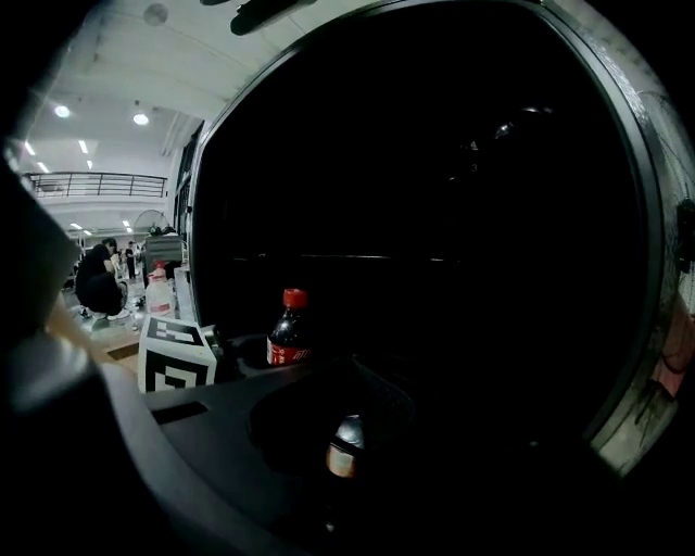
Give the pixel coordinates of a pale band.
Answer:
(342,464)

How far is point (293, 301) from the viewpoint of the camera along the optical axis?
17.8 cm

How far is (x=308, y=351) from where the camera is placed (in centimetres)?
17.4

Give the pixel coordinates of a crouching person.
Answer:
(98, 286)

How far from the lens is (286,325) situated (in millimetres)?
171

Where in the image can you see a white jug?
[161,292]

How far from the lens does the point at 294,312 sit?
0.580ft
